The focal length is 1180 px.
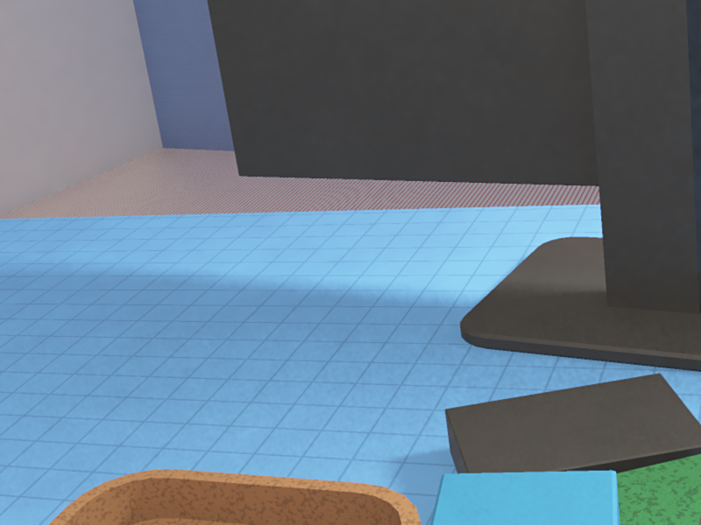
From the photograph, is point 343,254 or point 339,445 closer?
point 339,445

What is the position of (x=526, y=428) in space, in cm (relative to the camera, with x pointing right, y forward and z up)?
(8.2, 55.2, -7.8)

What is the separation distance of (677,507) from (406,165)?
0.35 meters

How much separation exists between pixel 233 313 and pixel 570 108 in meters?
0.27

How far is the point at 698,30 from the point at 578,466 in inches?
10.52

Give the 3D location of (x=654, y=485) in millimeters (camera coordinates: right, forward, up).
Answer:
(127, 493, -93)

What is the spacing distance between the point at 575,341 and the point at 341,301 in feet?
0.63

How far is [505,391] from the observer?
64.5 centimetres

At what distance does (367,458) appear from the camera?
1.964ft

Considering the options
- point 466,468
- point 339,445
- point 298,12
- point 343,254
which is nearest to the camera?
point 466,468

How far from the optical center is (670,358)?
63.9 cm

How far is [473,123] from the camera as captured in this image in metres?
0.74

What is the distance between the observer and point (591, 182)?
713mm

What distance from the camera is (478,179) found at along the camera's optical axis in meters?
0.75

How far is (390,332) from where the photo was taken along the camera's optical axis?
0.74 meters

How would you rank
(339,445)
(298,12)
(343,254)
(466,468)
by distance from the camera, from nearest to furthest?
1. (466,468)
2. (339,445)
3. (298,12)
4. (343,254)

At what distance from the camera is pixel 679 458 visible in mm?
518

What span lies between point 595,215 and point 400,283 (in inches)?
6.90

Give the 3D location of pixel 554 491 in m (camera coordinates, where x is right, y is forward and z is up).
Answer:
(0.068, 0.394, -0.077)

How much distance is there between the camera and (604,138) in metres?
0.67

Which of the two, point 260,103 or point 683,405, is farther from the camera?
point 260,103

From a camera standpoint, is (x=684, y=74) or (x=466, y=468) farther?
(x=684, y=74)

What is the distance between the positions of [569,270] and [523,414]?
8.82 inches
